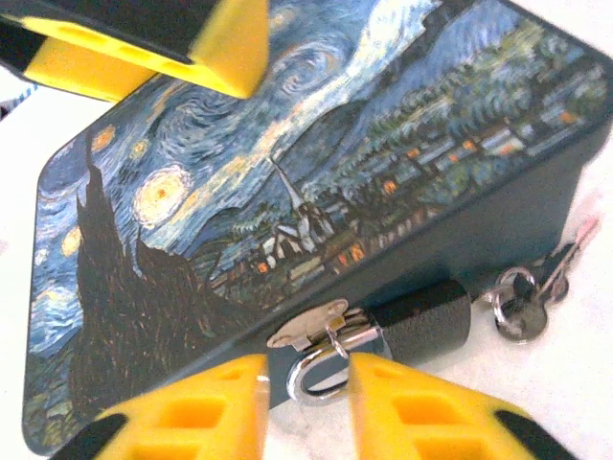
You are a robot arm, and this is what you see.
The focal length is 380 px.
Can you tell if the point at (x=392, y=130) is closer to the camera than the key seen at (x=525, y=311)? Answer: Yes.
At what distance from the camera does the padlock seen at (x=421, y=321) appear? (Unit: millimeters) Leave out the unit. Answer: 98
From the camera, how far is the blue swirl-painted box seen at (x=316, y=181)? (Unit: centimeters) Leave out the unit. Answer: 9.7
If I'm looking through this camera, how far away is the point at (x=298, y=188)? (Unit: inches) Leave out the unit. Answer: 3.9
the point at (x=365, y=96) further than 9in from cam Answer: No.
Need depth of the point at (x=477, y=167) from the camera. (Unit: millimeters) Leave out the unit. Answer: 80
